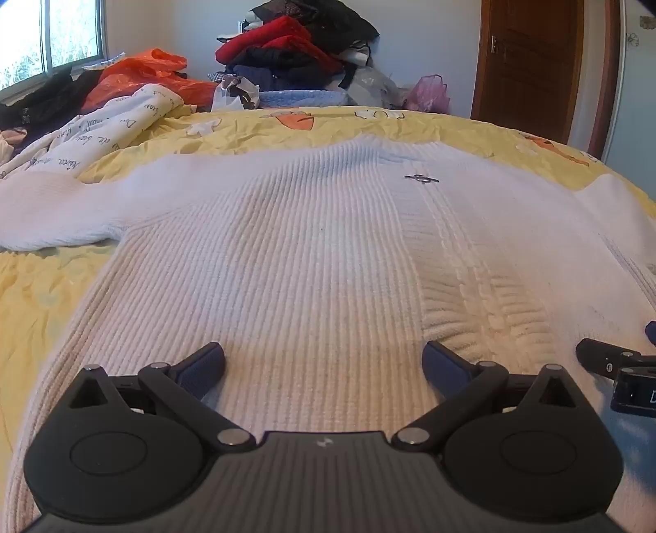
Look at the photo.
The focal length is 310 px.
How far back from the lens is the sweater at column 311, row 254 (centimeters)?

The sweater at column 311, row 254 is at a depth of 20.3 centimeters.

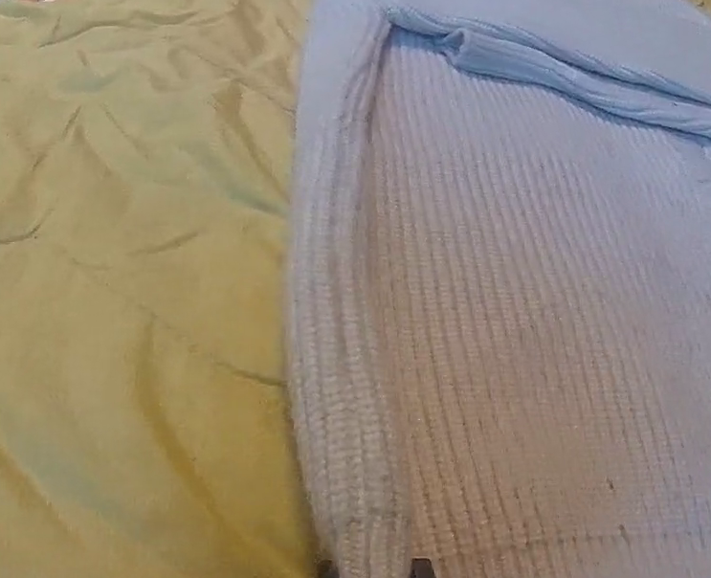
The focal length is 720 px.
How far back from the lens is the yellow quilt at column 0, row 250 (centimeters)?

The yellow quilt at column 0, row 250 is at a depth of 19.9 centimeters.

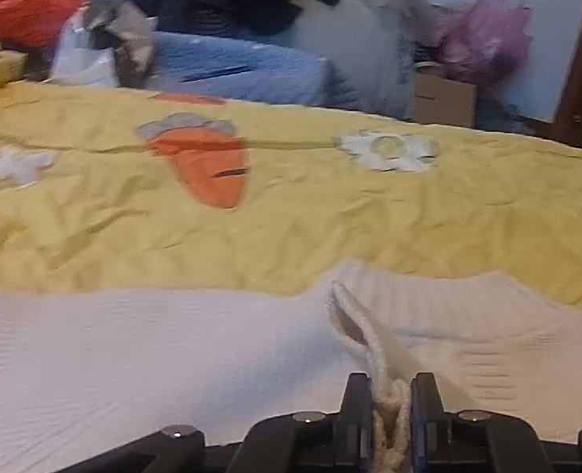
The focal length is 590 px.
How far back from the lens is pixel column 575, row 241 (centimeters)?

Pixel column 575, row 241 is at a depth of 46.1 centimeters.

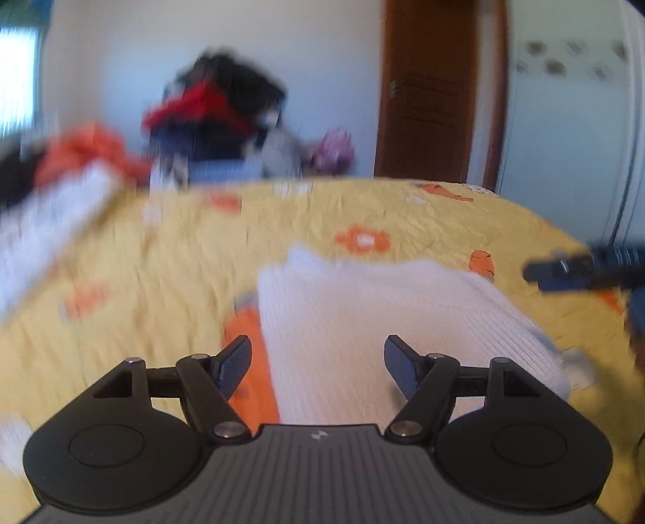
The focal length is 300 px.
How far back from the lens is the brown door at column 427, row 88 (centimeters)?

The brown door at column 427, row 88 is at a depth of 209.3 centimeters.

